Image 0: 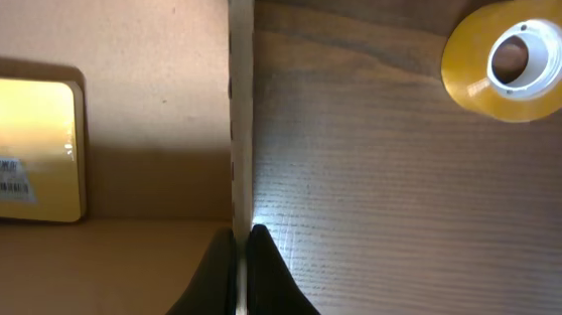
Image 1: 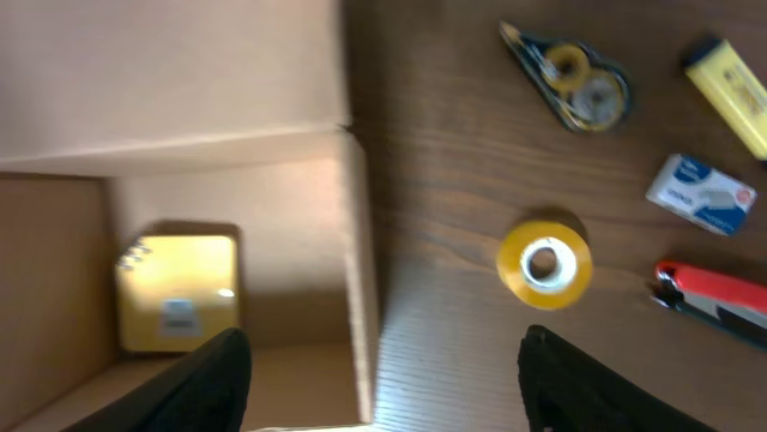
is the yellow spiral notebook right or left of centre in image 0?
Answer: Left.
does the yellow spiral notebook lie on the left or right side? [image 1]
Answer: Left.
